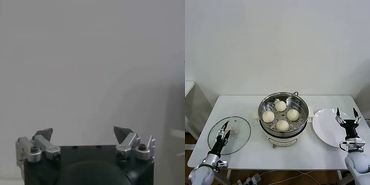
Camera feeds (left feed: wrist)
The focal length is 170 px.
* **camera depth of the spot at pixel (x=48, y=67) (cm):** 55
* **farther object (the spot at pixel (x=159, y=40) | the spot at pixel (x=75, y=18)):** spot at pixel (x=159, y=40)
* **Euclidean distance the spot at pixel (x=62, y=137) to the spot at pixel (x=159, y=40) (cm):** 52
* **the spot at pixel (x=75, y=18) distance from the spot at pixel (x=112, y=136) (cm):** 43
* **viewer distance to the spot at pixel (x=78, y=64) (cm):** 58
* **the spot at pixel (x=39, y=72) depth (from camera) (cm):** 54
